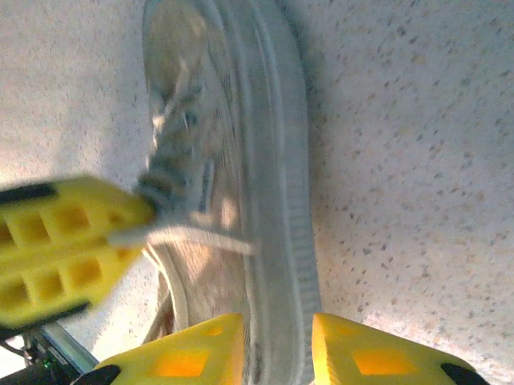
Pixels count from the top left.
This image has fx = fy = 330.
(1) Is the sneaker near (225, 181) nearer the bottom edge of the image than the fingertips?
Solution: no
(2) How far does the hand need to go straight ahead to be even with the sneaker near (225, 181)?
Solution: 74 mm
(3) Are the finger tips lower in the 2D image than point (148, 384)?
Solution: no
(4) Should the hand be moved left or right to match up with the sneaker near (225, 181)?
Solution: left
